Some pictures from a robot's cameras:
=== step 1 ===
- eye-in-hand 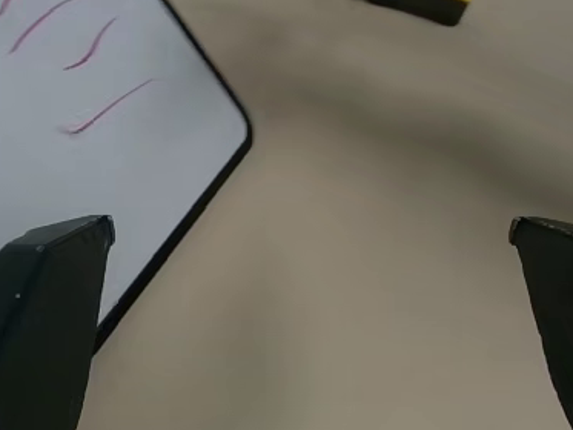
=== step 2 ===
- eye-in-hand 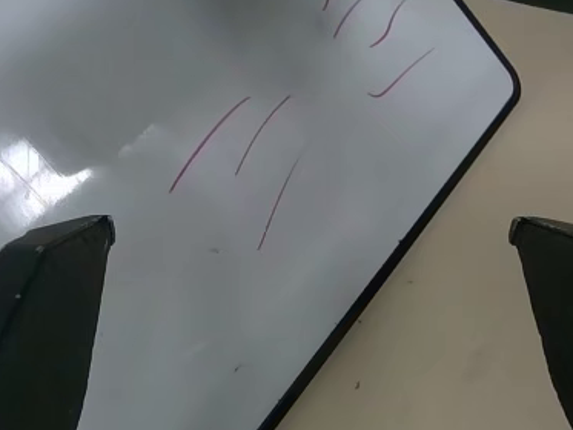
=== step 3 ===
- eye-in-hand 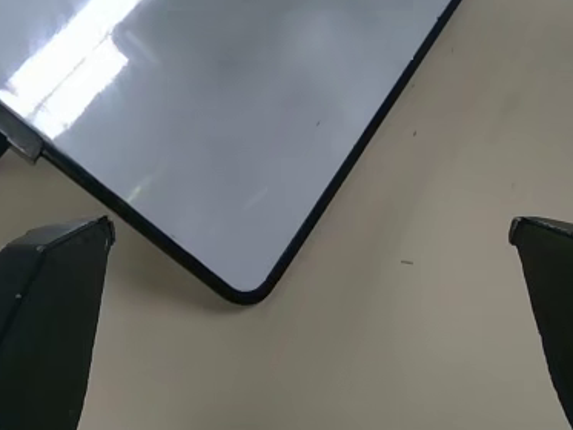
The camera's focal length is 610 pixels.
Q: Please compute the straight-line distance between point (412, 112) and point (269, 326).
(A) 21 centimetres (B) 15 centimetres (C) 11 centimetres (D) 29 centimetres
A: (C)
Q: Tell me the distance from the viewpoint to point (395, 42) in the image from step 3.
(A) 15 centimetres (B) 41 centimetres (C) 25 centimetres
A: (C)
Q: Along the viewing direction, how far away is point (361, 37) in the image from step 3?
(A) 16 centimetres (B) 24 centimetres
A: (B)
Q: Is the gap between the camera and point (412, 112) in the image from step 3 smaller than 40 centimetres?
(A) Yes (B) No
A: (A)
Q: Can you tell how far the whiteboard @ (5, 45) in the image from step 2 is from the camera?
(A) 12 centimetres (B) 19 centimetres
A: (B)
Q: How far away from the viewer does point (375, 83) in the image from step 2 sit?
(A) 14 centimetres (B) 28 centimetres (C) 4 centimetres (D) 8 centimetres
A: (B)
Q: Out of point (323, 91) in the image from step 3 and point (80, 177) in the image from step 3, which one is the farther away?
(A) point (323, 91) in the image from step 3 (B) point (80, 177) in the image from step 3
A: (A)
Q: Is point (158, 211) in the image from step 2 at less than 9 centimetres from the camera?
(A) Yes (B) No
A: (B)
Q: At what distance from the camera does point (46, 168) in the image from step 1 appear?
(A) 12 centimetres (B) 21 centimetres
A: (B)
